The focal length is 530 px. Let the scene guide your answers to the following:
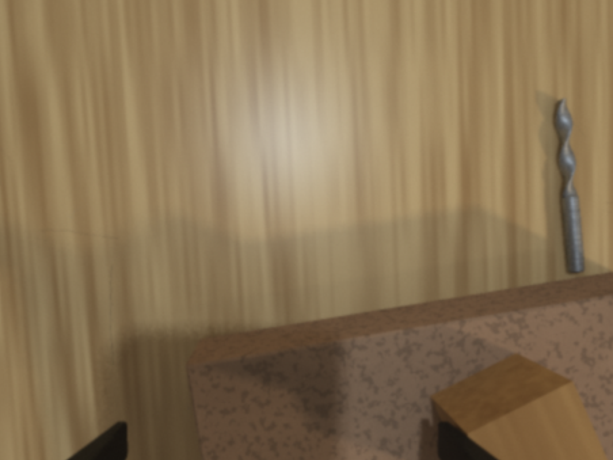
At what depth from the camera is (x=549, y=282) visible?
20.2 centimetres

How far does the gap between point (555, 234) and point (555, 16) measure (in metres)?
0.081

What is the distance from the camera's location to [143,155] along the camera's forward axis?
0.630ft

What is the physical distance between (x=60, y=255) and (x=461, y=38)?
168mm

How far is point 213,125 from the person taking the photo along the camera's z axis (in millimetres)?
194

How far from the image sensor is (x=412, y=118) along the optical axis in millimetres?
200

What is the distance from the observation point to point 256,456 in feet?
0.513

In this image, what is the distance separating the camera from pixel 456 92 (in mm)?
201

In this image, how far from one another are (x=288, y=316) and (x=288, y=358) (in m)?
0.040

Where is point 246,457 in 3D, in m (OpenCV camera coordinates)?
(-0.018, 0.069, 0.156)

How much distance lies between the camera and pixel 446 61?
20.1cm

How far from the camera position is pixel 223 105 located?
194mm

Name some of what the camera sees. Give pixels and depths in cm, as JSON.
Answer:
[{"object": "box", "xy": [366, 419], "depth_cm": 15.9}, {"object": "cube", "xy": [530, 428], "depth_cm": 13.2}]

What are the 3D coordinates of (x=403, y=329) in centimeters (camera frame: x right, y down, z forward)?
(3.0, 3.0, 16.1)
